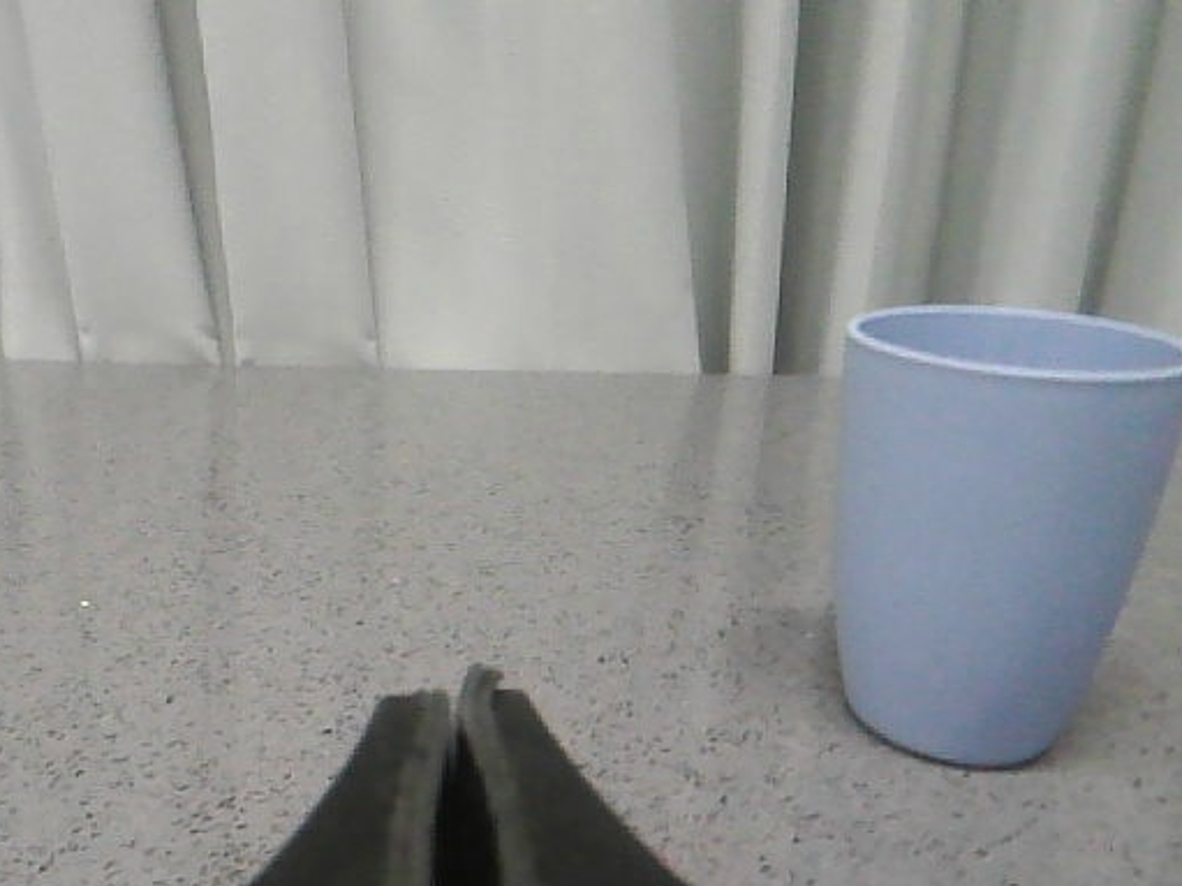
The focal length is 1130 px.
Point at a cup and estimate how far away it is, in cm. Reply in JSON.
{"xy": [1011, 433], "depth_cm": 25.0}
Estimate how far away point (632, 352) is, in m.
0.682
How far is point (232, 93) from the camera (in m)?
0.623
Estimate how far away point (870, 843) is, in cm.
26.4
